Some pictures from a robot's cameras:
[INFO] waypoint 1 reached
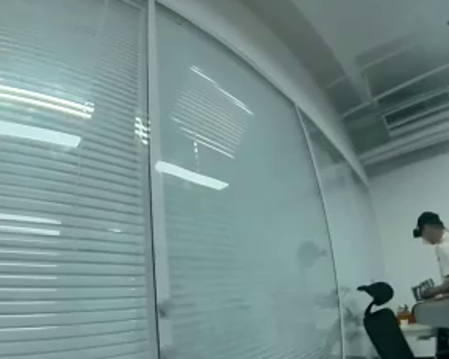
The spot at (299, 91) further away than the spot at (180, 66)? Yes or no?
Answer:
yes
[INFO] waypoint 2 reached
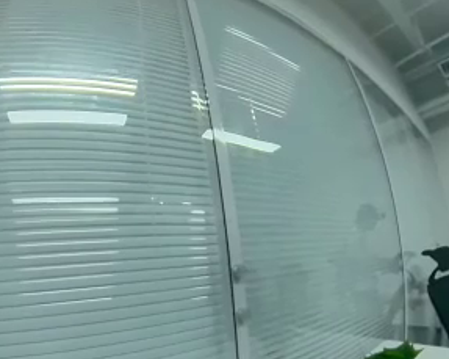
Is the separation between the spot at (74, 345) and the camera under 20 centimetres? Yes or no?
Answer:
no
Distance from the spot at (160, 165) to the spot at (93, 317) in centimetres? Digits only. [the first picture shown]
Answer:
37.8
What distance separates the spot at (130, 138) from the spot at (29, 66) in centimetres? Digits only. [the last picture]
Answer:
29.6
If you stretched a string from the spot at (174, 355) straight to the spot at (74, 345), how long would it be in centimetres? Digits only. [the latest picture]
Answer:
19.5
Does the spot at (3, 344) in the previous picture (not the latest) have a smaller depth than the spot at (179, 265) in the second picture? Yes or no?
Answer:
yes
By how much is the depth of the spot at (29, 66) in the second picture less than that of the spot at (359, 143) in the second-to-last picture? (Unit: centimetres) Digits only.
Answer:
269.5
